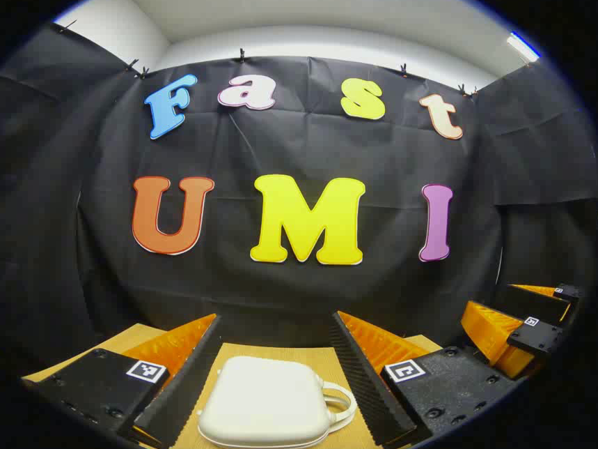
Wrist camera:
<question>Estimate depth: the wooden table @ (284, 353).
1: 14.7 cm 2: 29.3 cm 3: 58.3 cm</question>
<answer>3</answer>
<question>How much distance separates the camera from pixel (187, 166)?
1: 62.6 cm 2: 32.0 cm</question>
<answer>1</answer>
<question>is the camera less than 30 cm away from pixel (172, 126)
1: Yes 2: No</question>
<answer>2</answer>
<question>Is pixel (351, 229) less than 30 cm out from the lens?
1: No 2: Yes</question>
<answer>1</answer>
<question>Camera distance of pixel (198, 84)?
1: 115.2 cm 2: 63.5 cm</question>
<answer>2</answer>
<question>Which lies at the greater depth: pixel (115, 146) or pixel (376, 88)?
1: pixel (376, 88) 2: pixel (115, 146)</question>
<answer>1</answer>
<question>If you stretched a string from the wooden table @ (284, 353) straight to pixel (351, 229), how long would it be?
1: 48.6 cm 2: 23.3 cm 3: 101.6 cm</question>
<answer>1</answer>
